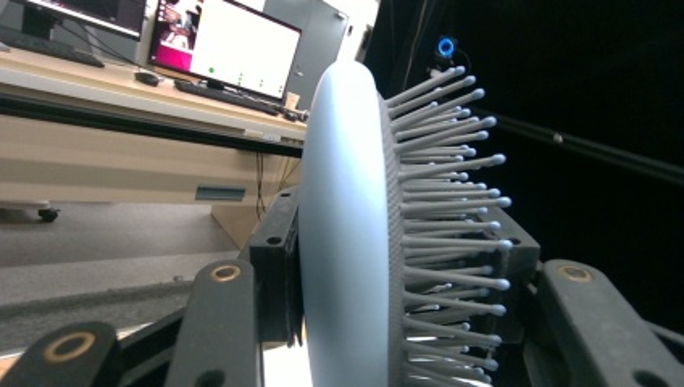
What's the straight distance from the point at [647, 73] over to the point at [275, 181]?
A: 225cm
B: 134cm
B
Guess how far the point at [579, 26] is from the lens.
A: 54cm
B: 107cm
C: 76cm
B
Give an estimate of the distance between the point at [591, 137] and the point at [550, 231].
A: 56cm
B: 31cm
B
How far away does the point at [591, 137] sit from the point where this was shot?
A: 42cm
B: 66cm
C: 103cm
C
How far is the point at [425, 45] from me, looking through this camera?
A: 57cm
B: 37cm
C: 136cm
D: 88cm
C
What's the distance between the point at [579, 26] and the point at [371, 47]?
A: 36cm
B: 18cm
C: 69cm
C
Which has the larger depth value, the point at [647, 73] or the point at [275, 181]?
A: the point at [647, 73]
B: the point at [275, 181]
B
